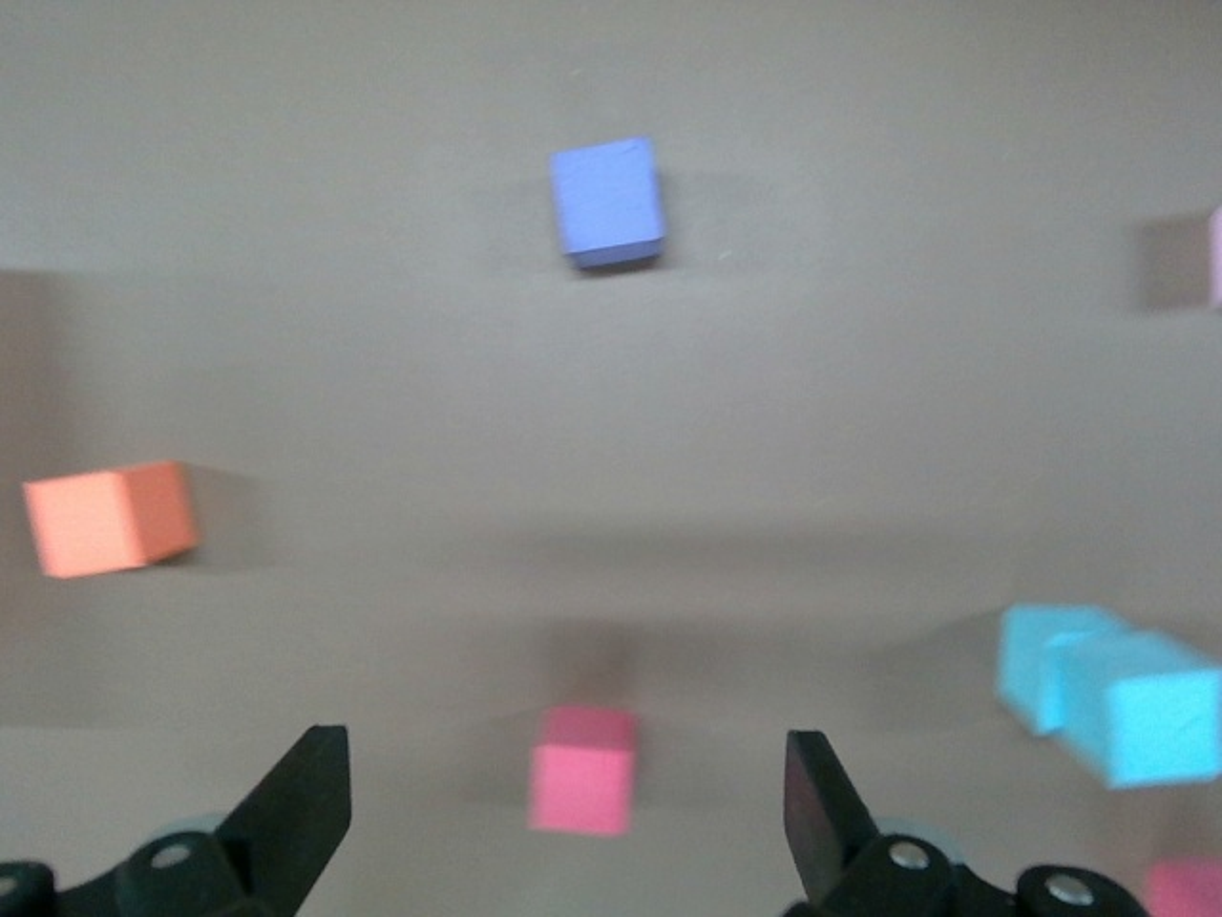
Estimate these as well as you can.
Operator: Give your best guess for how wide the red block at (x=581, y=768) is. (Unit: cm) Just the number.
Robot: 6.7
